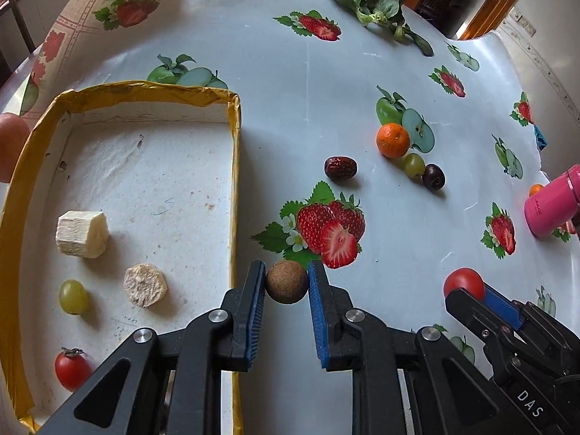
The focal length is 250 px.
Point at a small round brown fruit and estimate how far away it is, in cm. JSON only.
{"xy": [286, 281], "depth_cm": 10.6}
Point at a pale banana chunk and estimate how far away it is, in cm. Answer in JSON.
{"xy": [81, 233], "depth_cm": 12.6}
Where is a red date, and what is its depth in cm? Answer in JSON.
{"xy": [340, 168], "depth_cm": 21.1}
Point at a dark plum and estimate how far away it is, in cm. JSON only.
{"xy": [433, 176], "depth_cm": 22.5}
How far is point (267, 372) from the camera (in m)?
0.14
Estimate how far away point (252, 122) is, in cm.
22.2
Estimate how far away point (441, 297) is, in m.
0.19
